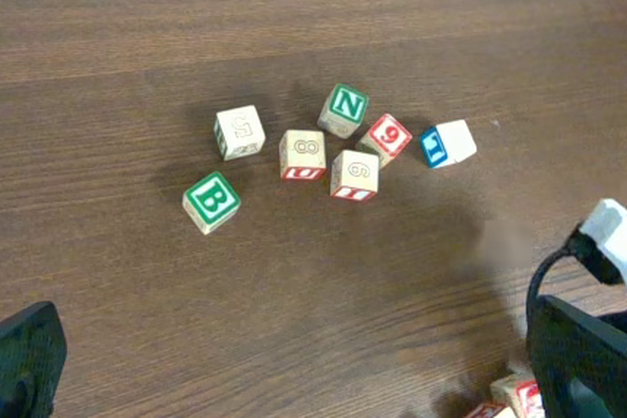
Quick one: tapping the red-bordered block located at (x=390, y=135) to move it nearer the pale block located at (x=237, y=132). right or left side, as seen in the image?
A. left
B. right
B.
Does nudging the pale block located at (x=237, y=132) toward the left edge of the picture mean closing in on the red-bordered block located at (x=390, y=135) sideways?
A. no
B. yes
A.
